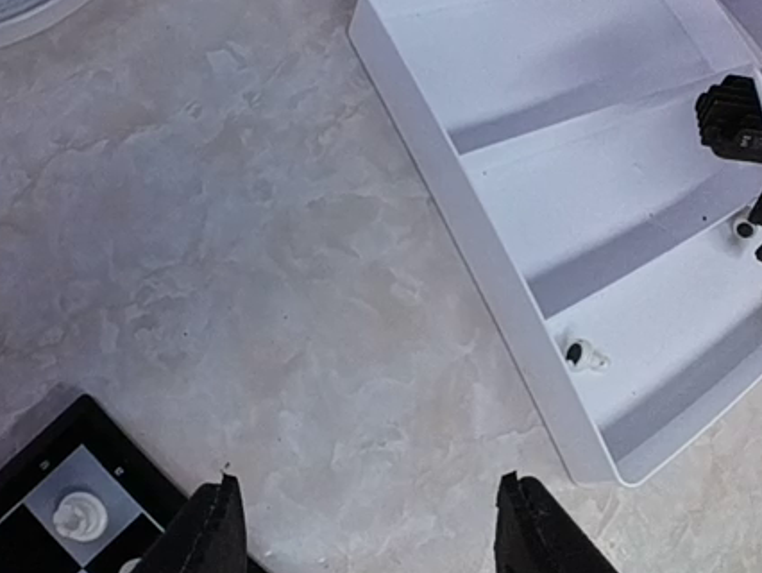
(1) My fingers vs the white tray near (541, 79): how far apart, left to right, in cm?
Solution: right by 10.4
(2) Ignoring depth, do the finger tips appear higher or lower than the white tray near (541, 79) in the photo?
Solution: lower
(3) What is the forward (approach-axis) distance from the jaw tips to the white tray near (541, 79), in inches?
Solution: 11.1
